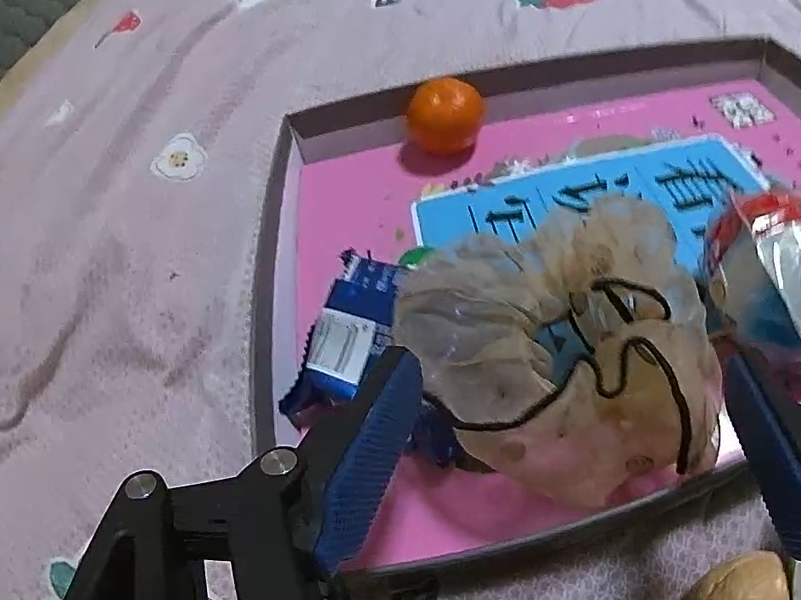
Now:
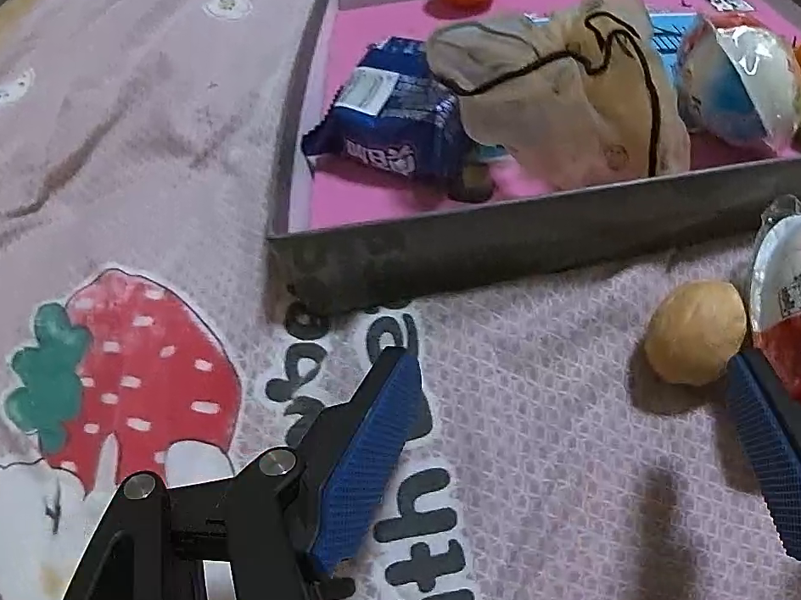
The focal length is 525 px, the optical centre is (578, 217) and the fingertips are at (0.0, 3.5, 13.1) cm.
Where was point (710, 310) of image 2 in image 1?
out of view
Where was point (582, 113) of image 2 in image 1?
[598, 433]
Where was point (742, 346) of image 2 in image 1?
out of view
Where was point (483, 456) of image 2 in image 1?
out of view
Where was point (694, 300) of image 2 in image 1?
[736, 594]
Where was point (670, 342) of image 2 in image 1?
out of view
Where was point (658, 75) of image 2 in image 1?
[692, 367]
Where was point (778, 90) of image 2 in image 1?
out of view
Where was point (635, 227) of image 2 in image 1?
[665, 501]
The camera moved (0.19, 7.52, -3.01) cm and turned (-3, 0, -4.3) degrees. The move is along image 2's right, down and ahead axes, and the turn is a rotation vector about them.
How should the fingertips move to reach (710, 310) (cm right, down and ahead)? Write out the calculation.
Match in image 1: out of view, so can't triangulate
Depth ≈ 14.3 cm
Right of the camera = (x - centre x) * depth / focal length = (710 - 578) * 14.3 / 525 = 3.6 cm
Down from the camera = (y - centre y) * depth / focal length = (310 - 217) * 14.3 / 525 = 2.5 cm
From the fingertips = (right, down, depth) - fingertips = (3.6, 2.5, 14.3) - (0.0, 3.5, 13.1) = (3.6, -1.0, 1.2) cm
If I closed now, would that point be between the fingertips? maybe
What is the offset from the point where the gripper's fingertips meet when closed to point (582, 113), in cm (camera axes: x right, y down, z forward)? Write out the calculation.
Match in image 1: (598, 433)
Lens distortion: small
Without the rotation = (598, 433) rotated by (3, 0, 4.3) degrees = (583, 402)
Shift in y = 402 - 113 = 289 px
Pixels from centre = 402 - 217 = 185 px
Depth = (focal length * move down - pixels from centre * move ahead) / shift = (525 * 7.52 - 185 * (-3.01)) / 289 = (3948 - (-556.85)) / 289 = 4504.85 / 289 = 15.6 cm
Right of the camera = (x - centre x) * depth / focal length = (582 - 578) * 15.6 / 525 = 0.1 cm
Down from the camera = (y - centre y) * depth / focal length = (113 - 217) * 15.6 / 525 = -3.1 cm
From the fingertips = (right, down, depth) - fingertips = (0.1, -3.1, 15.6) - (0.0, 3.5, 13.1) = (0.1, -6.6, 2.5) cm
If I closed now, would that point be between the fingertips? no
